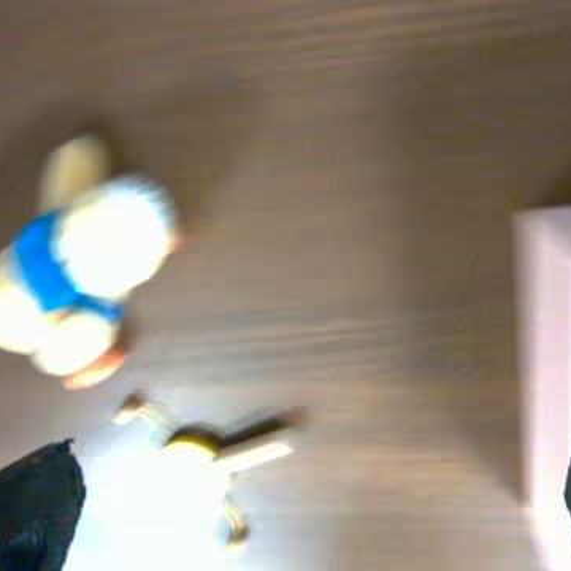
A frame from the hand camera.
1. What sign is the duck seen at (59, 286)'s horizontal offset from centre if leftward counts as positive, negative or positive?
positive
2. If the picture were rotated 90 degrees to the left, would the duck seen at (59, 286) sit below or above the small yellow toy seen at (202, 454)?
below
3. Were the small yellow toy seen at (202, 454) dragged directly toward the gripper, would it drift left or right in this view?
right
